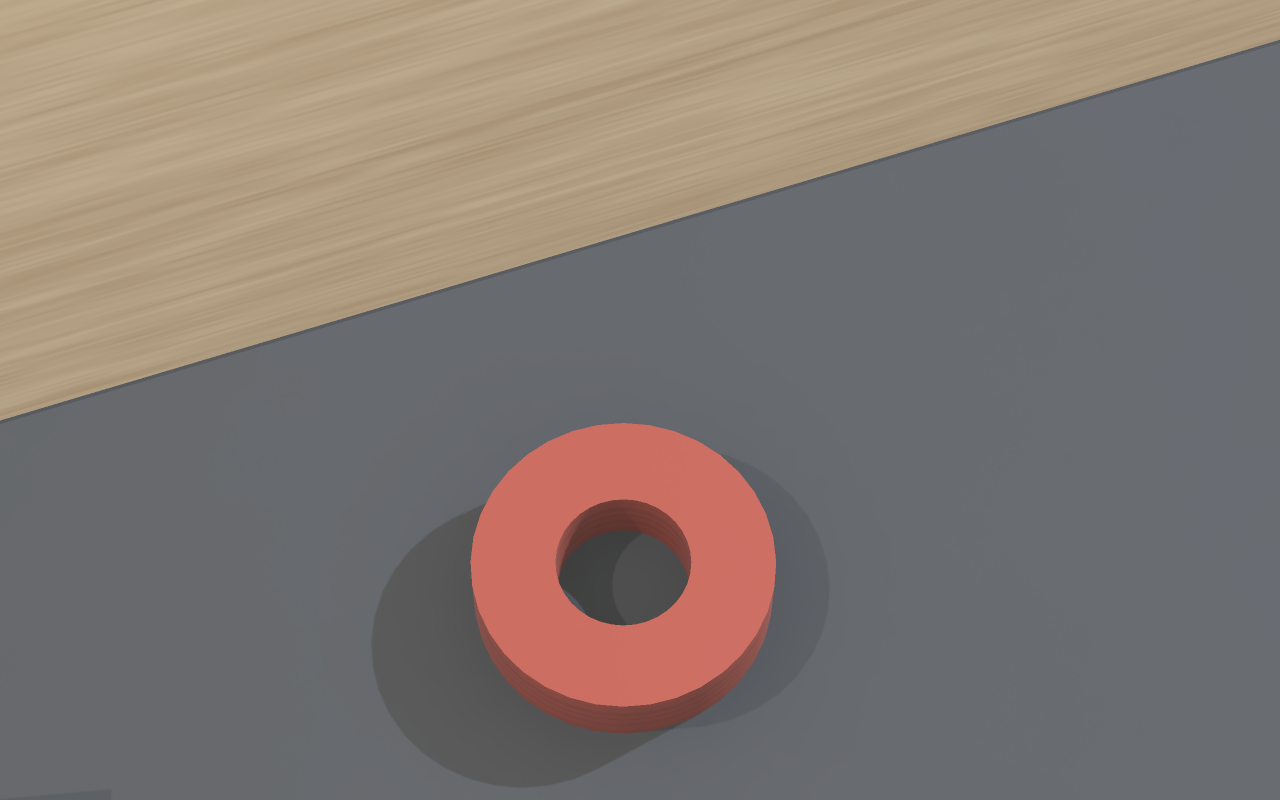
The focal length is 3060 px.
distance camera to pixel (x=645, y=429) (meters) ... 0.736
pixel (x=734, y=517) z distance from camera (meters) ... 0.726
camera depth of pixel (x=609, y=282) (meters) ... 0.774
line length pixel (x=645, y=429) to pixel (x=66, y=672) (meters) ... 0.150
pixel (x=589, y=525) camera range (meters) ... 0.737
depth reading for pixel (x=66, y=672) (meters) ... 0.729
